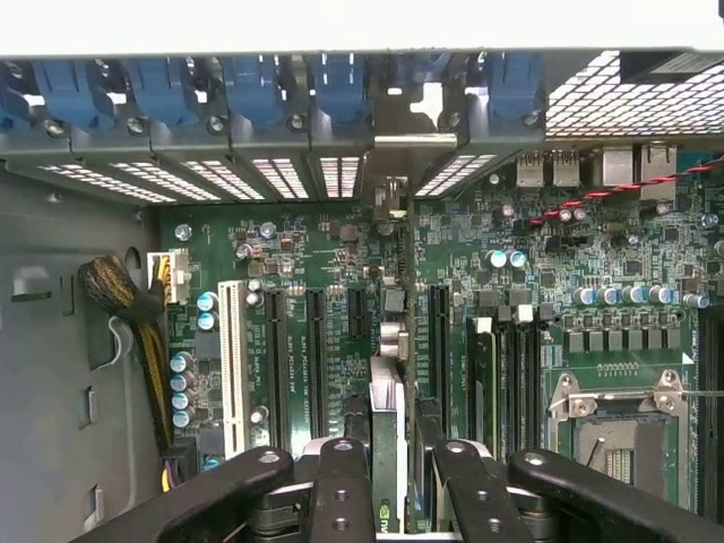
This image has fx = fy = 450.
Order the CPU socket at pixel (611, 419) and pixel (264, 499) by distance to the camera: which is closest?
pixel (264, 499)
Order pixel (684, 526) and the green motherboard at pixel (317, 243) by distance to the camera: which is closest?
pixel (684, 526)
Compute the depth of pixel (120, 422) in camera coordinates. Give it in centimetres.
18.8 centimetres
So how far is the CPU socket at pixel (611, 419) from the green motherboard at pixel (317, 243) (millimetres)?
178 millimetres
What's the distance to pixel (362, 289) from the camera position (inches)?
8.5 inches
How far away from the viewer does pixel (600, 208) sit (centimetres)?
22.7 centimetres
